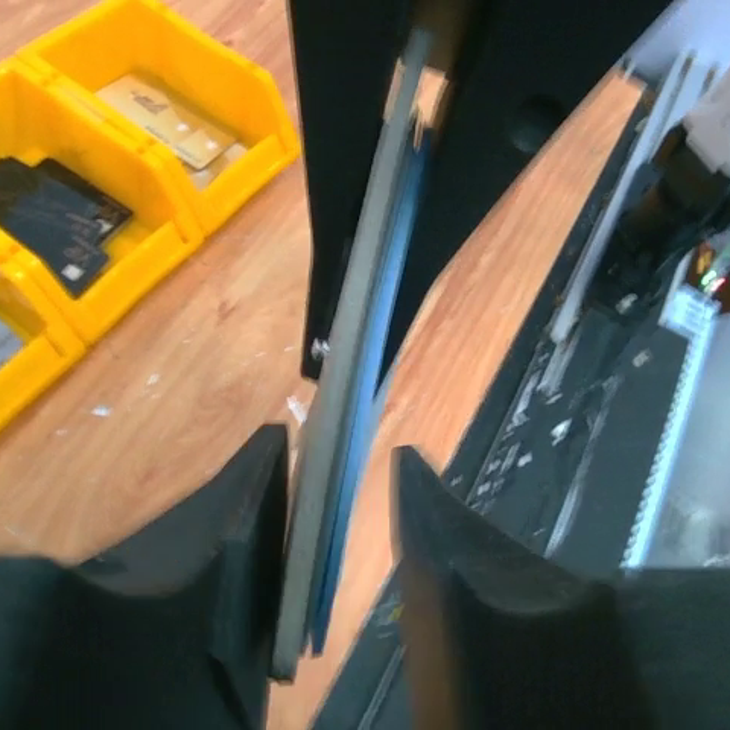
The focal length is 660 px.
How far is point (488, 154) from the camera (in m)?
0.106
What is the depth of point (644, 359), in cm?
56.0
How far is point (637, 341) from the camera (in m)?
0.566
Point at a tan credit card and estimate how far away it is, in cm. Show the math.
Position in the image: (142, 102)
Edges: (113, 83), (218, 156)
Apparent size = √((218 − 113)² + (156 − 83)²) = 128 px
Real size ≈ 11.2 cm
Distance = focal length × real size / apparent size = 660 × 11.2 / 128 = 57.7 cm
